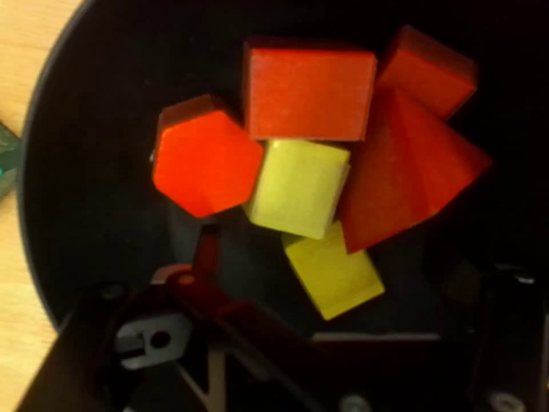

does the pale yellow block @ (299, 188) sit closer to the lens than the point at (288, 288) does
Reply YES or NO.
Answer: YES
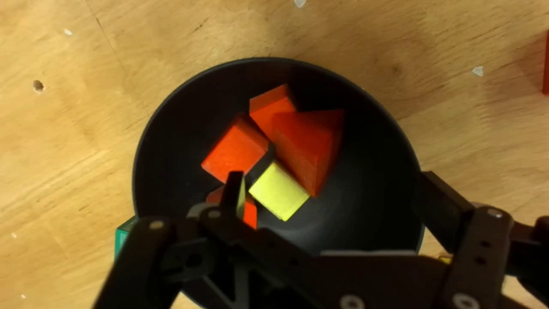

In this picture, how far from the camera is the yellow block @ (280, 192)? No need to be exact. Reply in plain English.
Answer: That's 21 cm.
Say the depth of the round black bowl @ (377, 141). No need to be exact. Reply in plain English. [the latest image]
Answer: Roughly 19 cm.
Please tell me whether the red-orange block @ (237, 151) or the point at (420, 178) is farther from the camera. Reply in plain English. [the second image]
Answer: The red-orange block @ (237, 151), I'd say.
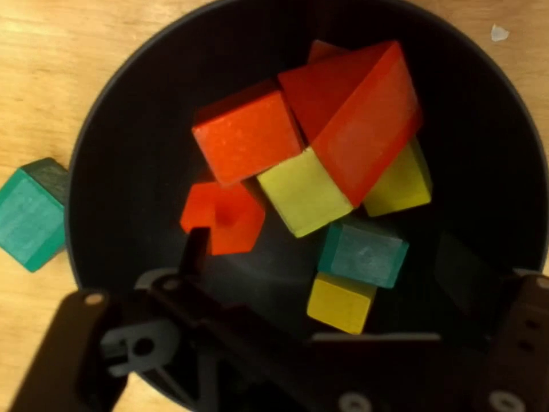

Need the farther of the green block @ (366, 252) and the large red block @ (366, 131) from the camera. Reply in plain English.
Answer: The green block is the farther one.
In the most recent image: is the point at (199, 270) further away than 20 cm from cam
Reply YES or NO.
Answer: NO
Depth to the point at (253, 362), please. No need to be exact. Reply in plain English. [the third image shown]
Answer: 8 cm or so.
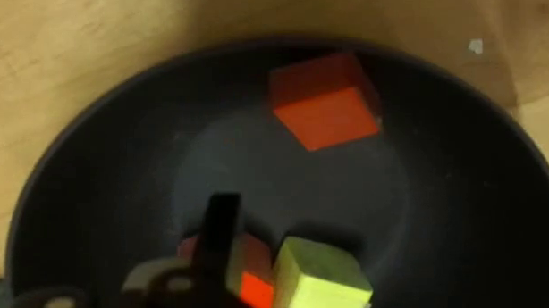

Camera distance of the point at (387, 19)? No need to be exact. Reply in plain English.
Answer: Looks like 23 cm.
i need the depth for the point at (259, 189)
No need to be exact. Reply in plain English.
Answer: I'd estimate 25 cm.
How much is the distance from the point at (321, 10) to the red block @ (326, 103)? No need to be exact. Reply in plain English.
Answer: Best guess: 4 cm.
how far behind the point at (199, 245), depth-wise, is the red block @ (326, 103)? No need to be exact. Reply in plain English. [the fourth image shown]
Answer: 7 cm behind.
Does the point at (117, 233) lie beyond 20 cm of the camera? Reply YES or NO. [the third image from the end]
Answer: YES
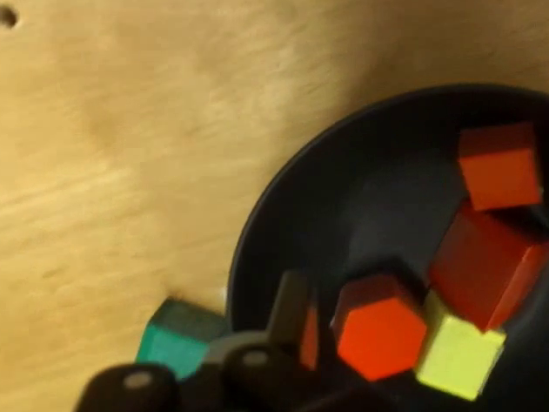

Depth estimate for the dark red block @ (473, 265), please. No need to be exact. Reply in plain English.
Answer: Somewhere near 26 cm.
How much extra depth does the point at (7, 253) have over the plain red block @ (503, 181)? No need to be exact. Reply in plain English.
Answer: Something like 8 cm.
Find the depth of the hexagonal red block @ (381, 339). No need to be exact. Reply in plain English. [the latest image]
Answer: I'd say 26 cm.
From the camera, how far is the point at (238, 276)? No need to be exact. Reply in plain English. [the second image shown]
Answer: 10 cm or so.
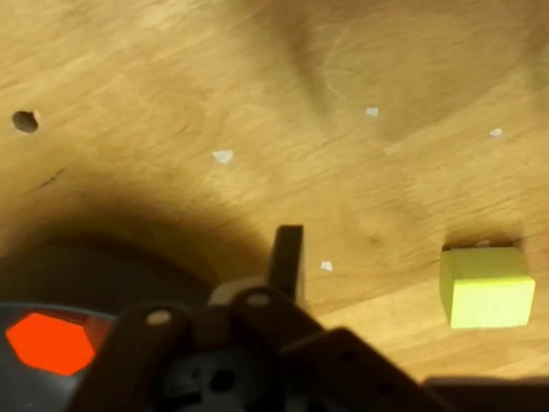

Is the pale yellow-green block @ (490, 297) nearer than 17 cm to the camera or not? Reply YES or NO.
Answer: NO
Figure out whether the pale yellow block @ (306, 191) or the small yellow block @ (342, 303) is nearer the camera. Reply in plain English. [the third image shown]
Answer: It's the pale yellow block.
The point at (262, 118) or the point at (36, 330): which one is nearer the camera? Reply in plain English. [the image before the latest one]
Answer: The point at (262, 118) is in front.
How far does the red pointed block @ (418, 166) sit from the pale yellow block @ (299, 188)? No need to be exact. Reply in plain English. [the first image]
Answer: About 4 cm apart.
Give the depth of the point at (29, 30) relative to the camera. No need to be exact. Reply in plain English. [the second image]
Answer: Roughly 25 cm from the viewpoint.
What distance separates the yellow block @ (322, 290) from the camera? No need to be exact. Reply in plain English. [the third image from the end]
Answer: 23 cm, roughly.
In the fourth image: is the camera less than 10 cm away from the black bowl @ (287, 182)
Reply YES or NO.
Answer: NO
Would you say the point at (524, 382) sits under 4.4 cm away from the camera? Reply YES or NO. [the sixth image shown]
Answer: NO
